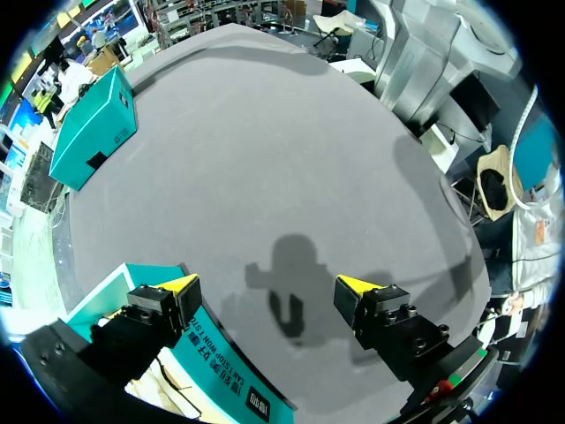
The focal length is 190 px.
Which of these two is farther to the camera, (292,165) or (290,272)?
(292,165)

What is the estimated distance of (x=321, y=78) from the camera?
416 millimetres

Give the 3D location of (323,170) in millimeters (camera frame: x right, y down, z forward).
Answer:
(88, -75, 334)

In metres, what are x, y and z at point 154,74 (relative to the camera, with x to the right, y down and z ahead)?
(-0.481, -0.542, 0.468)

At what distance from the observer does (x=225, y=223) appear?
1.014ft

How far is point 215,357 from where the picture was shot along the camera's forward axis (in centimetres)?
18.9

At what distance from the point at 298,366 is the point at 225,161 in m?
0.402

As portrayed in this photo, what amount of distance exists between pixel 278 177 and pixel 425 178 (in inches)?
13.74

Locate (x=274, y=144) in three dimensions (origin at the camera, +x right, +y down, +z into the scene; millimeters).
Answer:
(-3, -132, 352)

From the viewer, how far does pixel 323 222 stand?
12.15 inches

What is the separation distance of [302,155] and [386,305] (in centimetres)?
31.5

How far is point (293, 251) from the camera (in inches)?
11.66

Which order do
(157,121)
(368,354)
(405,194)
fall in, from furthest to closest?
(157,121), (405,194), (368,354)

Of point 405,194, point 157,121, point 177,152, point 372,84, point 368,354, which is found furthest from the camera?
point 372,84

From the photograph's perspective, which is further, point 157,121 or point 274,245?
point 157,121

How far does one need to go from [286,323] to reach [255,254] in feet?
0.414

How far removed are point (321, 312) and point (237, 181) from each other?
269 mm

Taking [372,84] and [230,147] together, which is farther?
[372,84]

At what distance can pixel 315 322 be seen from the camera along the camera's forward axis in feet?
0.861

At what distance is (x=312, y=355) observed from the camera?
0.802 ft

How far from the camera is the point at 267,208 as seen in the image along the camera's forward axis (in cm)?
31.6

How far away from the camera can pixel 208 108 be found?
0.386m

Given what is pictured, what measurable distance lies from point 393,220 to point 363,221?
0.225 feet
